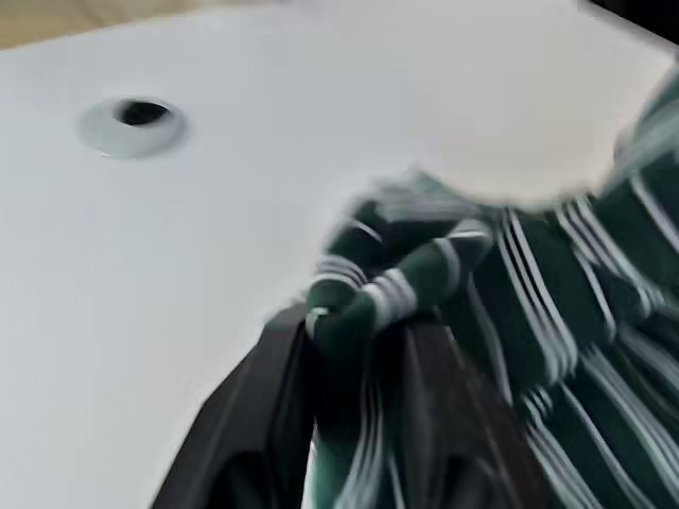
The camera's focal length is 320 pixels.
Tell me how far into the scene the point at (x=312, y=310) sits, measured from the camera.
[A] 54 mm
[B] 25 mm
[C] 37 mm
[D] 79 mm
D
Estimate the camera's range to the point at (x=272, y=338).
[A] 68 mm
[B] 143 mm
A
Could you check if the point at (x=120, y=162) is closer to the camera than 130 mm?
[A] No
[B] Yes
A
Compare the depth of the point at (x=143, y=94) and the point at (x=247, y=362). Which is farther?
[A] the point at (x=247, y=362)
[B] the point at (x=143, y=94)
B
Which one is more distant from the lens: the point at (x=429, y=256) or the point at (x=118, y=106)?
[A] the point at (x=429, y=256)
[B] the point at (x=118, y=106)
B
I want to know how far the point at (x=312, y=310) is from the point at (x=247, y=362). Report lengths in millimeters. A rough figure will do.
20 mm
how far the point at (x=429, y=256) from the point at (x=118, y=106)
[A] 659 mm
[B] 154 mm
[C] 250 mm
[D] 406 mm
C
